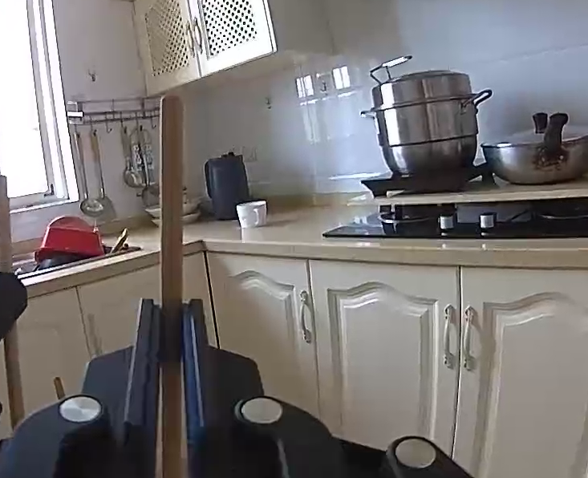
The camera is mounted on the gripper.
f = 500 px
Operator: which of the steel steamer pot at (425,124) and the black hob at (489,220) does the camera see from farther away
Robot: steel steamer pot
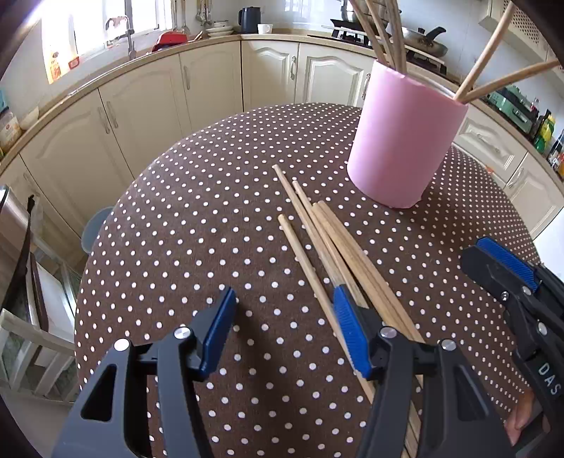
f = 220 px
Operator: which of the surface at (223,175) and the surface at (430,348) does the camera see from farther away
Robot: surface at (223,175)
